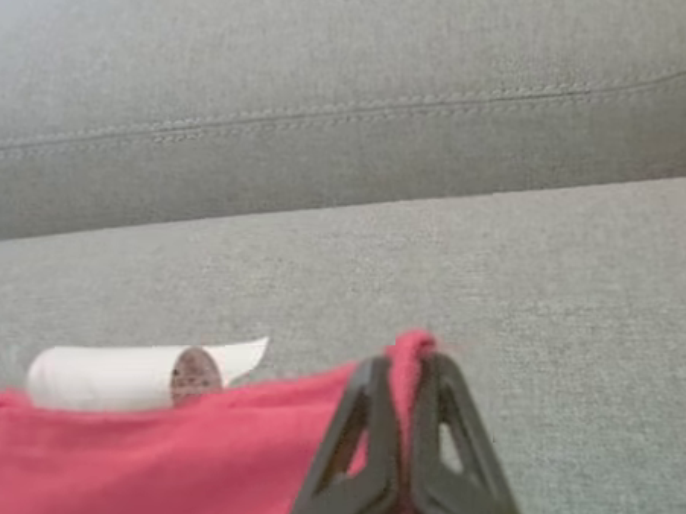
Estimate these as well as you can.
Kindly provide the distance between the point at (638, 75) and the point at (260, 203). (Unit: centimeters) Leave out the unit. 20.2
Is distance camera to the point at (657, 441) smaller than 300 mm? Yes
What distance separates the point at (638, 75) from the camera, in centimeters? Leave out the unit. 36.1
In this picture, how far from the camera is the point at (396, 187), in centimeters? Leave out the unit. 39.1
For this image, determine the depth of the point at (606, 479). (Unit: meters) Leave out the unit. 0.164
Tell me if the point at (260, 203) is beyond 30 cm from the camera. Yes
